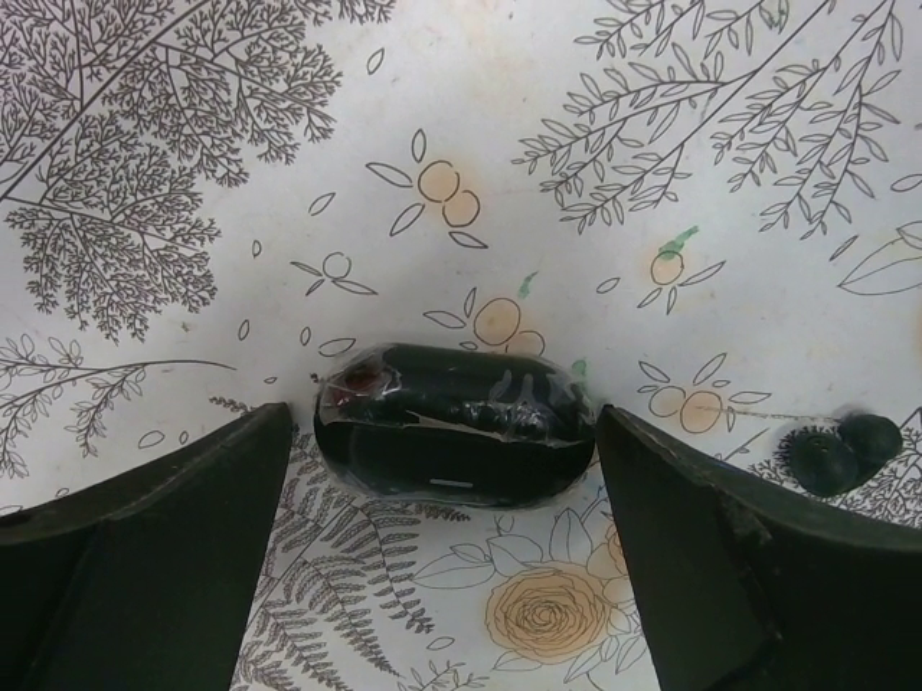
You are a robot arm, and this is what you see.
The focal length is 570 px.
How far left or right should I steer the arm to line up with the black oval charging case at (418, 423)?
=> 0.2 inches left.
